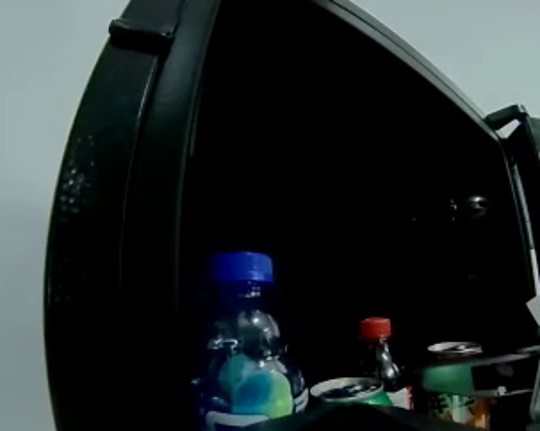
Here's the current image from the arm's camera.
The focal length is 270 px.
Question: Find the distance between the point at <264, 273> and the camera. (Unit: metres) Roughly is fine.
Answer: approximately 0.15 m

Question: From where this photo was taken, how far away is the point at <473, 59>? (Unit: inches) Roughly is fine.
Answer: approximately 26 in

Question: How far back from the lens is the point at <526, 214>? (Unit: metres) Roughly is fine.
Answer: approximately 0.22 m

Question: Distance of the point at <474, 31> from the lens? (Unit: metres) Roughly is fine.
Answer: approximately 0.70 m

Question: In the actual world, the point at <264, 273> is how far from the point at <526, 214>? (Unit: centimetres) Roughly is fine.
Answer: approximately 31 cm

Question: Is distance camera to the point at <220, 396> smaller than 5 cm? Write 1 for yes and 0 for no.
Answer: 0

